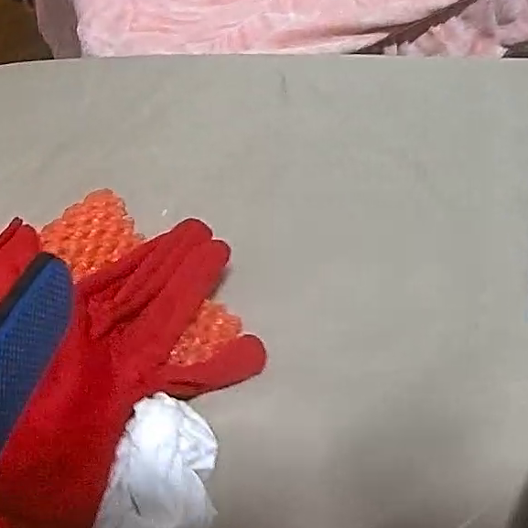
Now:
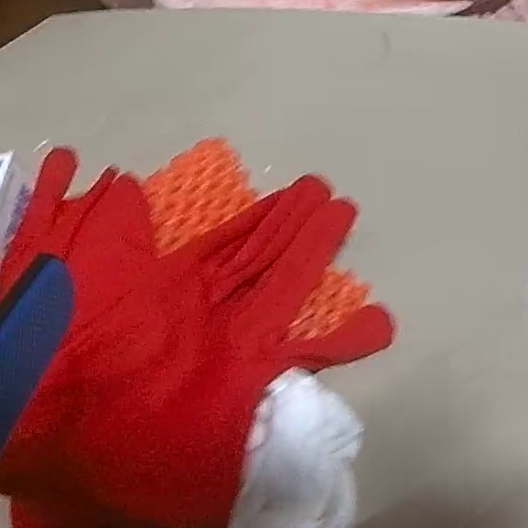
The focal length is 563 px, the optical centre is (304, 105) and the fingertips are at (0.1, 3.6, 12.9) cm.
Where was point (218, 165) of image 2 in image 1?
[105, 214]
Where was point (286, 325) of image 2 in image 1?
[165, 354]
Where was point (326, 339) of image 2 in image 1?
[200, 367]
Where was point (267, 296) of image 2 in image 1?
[145, 330]
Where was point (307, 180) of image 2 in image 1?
[187, 224]
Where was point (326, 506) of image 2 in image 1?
[184, 509]
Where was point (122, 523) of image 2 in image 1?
[23, 522]
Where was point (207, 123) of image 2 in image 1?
[106, 172]
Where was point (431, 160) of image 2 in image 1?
[313, 200]
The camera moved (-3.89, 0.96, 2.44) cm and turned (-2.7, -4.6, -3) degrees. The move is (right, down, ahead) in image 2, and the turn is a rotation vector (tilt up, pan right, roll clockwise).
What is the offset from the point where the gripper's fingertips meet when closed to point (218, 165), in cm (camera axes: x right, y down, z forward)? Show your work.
In image 1: (105, 214)
Lens distortion: too large to triangulate
Depth by eye ≈ 23.6 cm
Right of the camera = (x − centre x) × depth / focal length = (218 − 304) × 23.6 / 563 = -3.6 cm
Down from the camera = (y − centre y) × depth / focal length = (165 − 105) × 23.6 / 563 = 2.5 cm
From the fingertips = (right, down, depth) − fingertips = (-3.6, 2.5, 23.6) − (0.1, 3.6, 12.9) = (-3.7, -1.1, 10.7) cm
Would the fingertips close on that exact spot? no
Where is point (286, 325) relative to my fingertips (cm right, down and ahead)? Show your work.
In image 1: (165, 354)
Lens distortion: too large to triangulate
Depth by eye ≈ 19.7 cm
Right of the camera ≈ -0.6 cm
Down from the camera ≈ 8.1 cm
From the fingertips = (right, down, depth) − fingertips = (-0.6, 8.1, 19.7) − (0.1, 3.6, 12.9) = (-0.7, 4.5, 6.8) cm
Would the fingertips close on that exact spot? no
